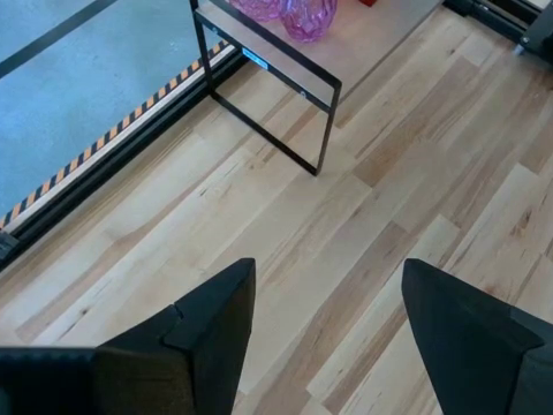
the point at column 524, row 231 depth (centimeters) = 48
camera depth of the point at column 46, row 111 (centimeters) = 158
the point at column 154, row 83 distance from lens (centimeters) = 164
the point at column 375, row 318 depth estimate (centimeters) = 44
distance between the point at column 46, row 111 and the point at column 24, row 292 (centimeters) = 139
